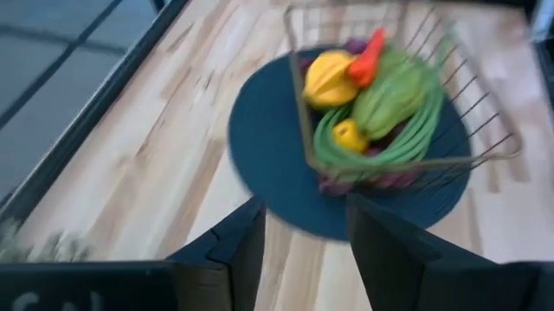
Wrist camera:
<question>Forward gap along the approach axis between gripper tips and the basket @ <398, 95>? A rough figure will do.</question>
<answer>About 221 mm.</answer>
<question>What lateral correction lines the TCP up with the basket @ <398, 95>? A rough figure will do.</question>
<answer>Right 122 mm.</answer>
<question>Self-check: in my camera frame, up or down to aim at the basket @ <398, 95>?</question>
<answer>Up.</answer>
